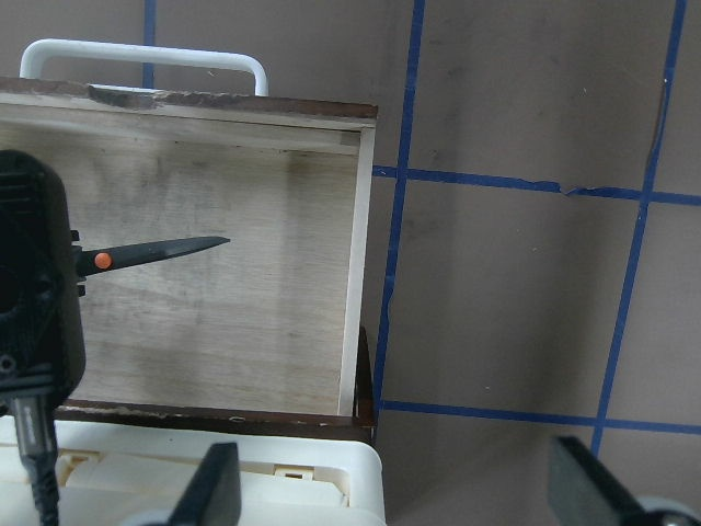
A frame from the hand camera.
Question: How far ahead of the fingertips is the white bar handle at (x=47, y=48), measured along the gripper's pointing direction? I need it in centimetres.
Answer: 19.9 cm.

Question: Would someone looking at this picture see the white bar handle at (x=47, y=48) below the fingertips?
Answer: No.

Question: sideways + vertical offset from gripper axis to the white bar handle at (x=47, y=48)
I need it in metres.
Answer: Left: 0.220 m, up: 0.186 m.

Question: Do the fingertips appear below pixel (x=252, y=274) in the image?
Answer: Yes.

